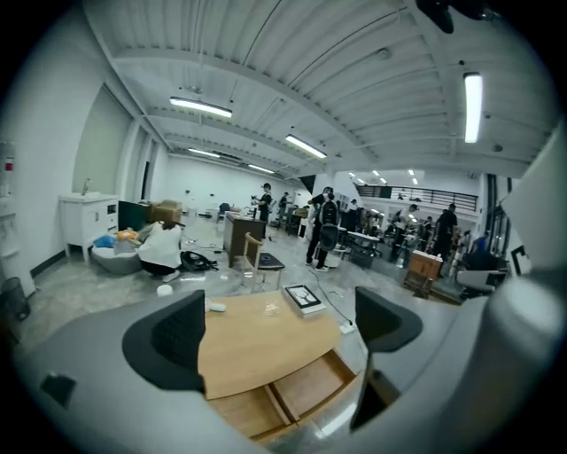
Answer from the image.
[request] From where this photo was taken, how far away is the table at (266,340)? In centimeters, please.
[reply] 46.9 centimeters
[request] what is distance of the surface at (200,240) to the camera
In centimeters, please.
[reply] 267.1 centimeters
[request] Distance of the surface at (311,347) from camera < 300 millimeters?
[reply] no
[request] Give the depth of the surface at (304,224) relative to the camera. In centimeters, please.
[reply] 458.4 centimeters
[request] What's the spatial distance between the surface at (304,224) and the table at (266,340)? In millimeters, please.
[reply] 4232 millimeters
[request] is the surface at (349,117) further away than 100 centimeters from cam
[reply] yes
